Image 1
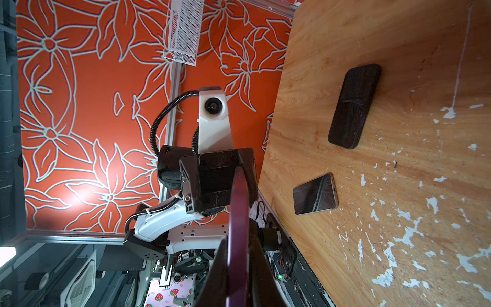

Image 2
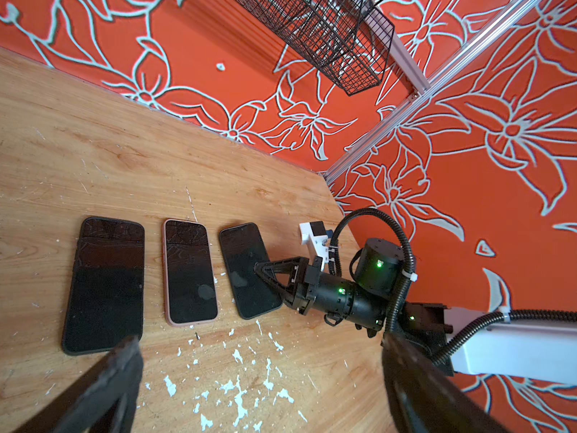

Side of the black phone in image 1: right.
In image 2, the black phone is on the left.
